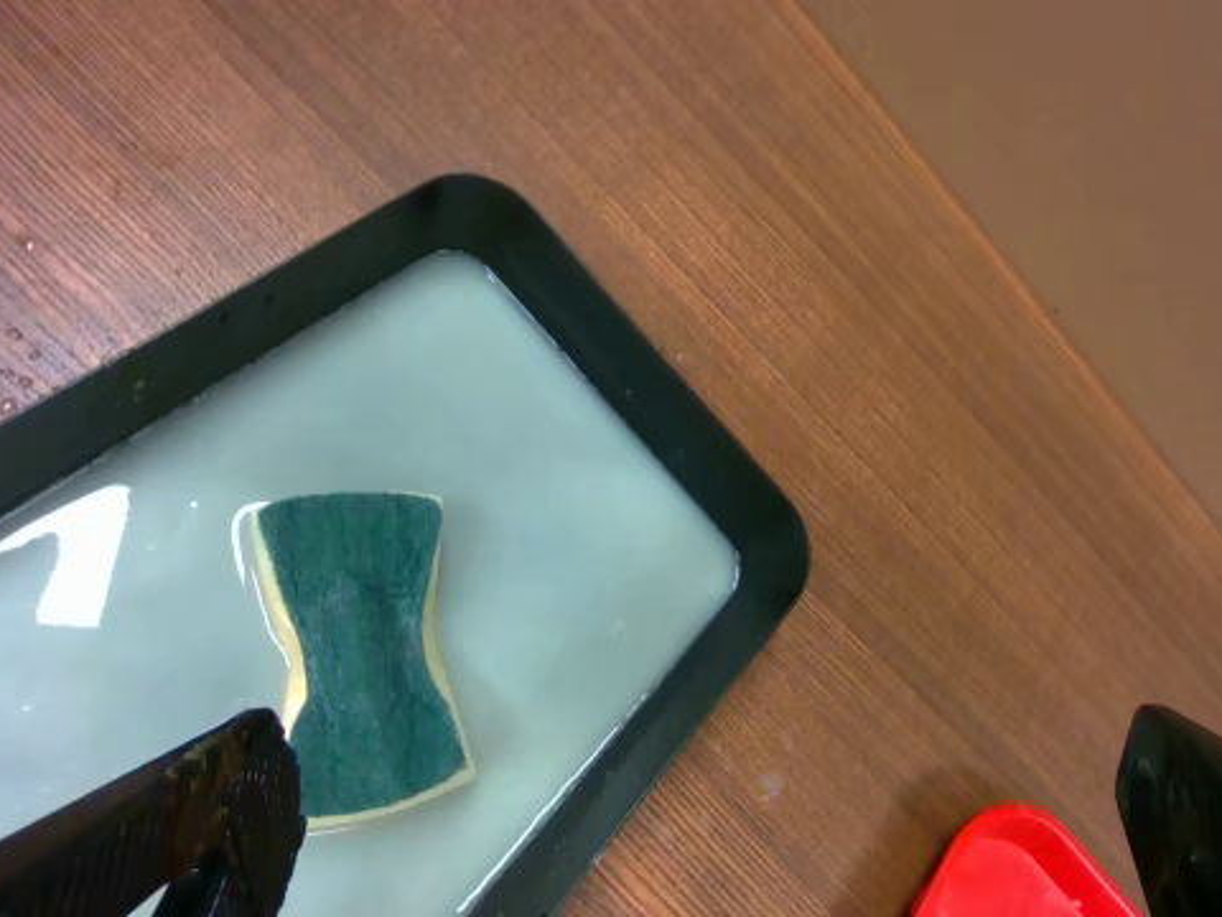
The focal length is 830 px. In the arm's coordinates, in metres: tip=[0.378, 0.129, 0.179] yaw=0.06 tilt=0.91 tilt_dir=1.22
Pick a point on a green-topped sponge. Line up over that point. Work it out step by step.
Green-topped sponge: pixel (347, 546)
Going straight down, the gripper lands at: (441, 756)
Error right in the image ≈ -0.033 m
Error up in the image ≈ 0.055 m
Image right, in the arm's axes = (cos(yaw), sin(yaw)) = (cos(0.06), sin(0.06)) = (0.998, 0.060)
Image up, in the arm's axes = (-sin(yaw), cos(yaw)) = (-0.060, 0.998)
Move = error right · image right + error up · image up = -0.033 · (0.998, 0.060) + 0.055 · (-0.060, 0.998) = (-0.036, 0.053) m
Goal = tip + move = (0.378, 0.129) + (-0.036, 0.053) = (0.342, 0.182) m
Length of the move = √((-0.036)² + 0.053²) = 0.064 m
Lined up to begin with (within 0.02 m)? 0.064 ≥ 0.02, so no
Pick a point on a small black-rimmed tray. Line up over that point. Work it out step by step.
Small black-rimmed tray: pixel (428, 365)
Going straight down, the gripper lands at: (441, 756)
Error right in the image ≈ -0.014 m
Error up in the image ≈ 0.130 m
Image right, in the arm's axes = (cos(yaw), sin(yaw)) = (cos(0.06), sin(0.06)) = (0.998, 0.060)
Image up, in the arm's axes = (-sin(yaw), cos(yaw)) = (-0.060, 0.998)
Move = error right · image right + error up · image up = -0.014 · (0.998, 0.060) + 0.130 · (-0.060, 0.998) = (-0.022, 0.129) m
Goal = tip + move = (0.378, 0.129) + (-0.022, 0.129) = (0.356, 0.258) m
Length of the move = √((-0.022)² + 0.129²) = 0.131 m
Lined up to begin with (within 0.02 m)? 0.131 ≥ 0.02, so no
